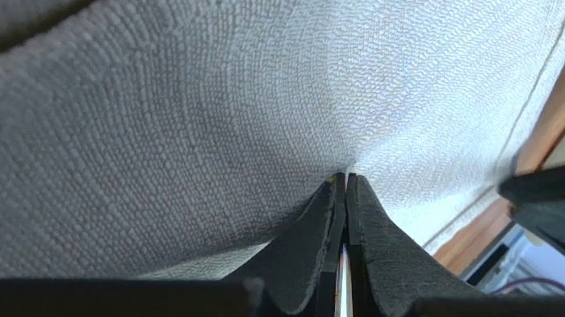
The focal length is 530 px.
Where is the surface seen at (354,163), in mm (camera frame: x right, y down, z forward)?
(21, 1, 147)

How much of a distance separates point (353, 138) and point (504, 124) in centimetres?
11.2

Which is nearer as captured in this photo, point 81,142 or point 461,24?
point 81,142

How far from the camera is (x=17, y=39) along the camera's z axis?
0.068m

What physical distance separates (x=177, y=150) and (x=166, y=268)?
0.104ft

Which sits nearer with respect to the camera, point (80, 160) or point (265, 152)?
point (80, 160)

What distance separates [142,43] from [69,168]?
0.075 ft

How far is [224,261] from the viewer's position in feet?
0.427

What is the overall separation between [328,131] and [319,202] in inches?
0.83

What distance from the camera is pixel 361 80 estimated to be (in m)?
0.126

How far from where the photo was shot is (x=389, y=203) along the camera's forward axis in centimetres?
18.4

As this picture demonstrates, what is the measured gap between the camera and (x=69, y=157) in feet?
0.274

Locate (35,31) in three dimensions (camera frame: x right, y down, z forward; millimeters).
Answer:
(-31, -16, 69)

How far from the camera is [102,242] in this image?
0.100 m

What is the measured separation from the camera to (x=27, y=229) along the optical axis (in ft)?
0.284

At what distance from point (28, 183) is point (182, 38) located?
31mm

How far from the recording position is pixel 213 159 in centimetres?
10.6

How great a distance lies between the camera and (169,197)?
0.104 m

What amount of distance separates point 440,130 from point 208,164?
97 millimetres

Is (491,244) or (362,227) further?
(491,244)

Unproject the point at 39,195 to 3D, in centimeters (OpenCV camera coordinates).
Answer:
(-3.6, 0.5, 8.4)

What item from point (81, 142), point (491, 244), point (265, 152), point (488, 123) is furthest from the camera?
point (491, 244)

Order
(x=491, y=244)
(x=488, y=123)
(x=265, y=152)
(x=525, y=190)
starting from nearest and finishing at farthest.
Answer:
(x=265, y=152) < (x=488, y=123) < (x=525, y=190) < (x=491, y=244)
